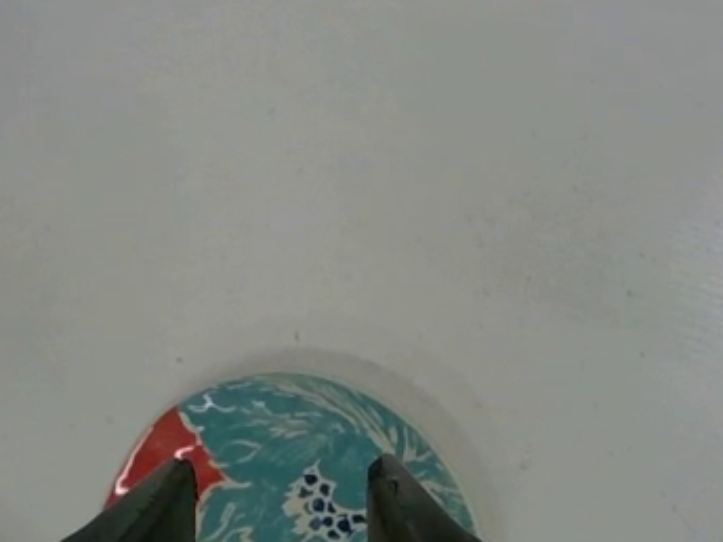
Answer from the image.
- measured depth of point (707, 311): 36.0 cm.
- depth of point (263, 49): 47.7 cm.
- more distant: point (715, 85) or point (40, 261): Point (40, 261).
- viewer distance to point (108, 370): 47.0 cm.
